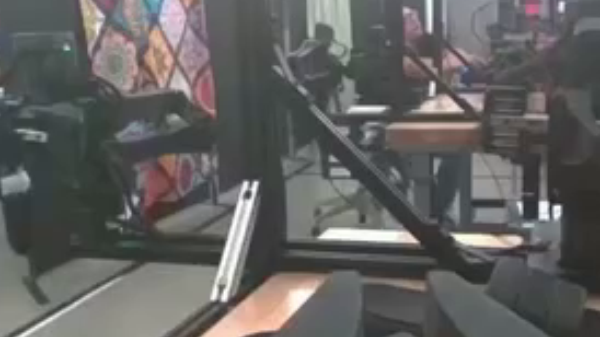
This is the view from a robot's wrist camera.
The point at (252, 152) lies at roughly 81.9 centimeters from the camera.
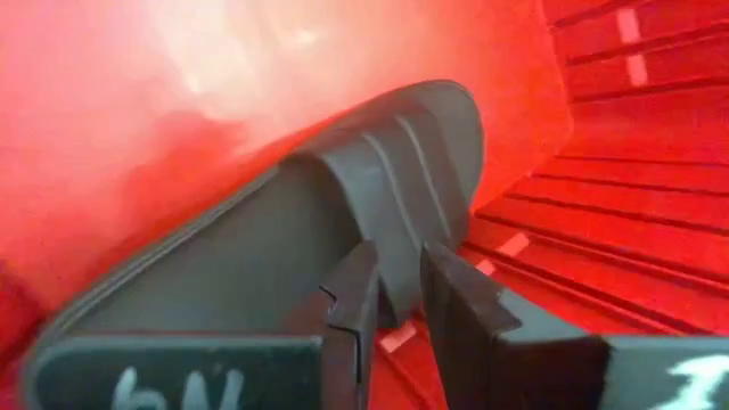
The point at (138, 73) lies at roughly 18.6 centimeters from the camera.
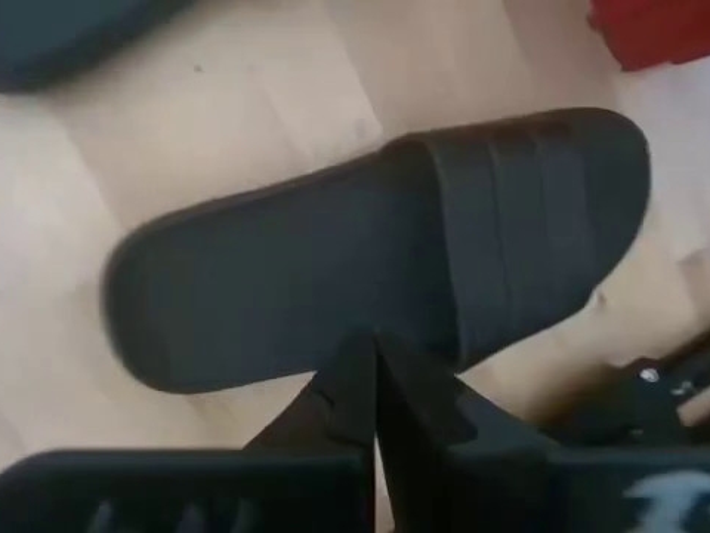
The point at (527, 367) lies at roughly 31.2 centimeters from the camera.
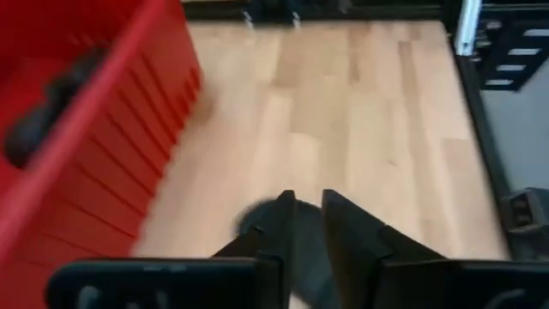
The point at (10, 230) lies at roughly 19.3 centimeters from the camera.
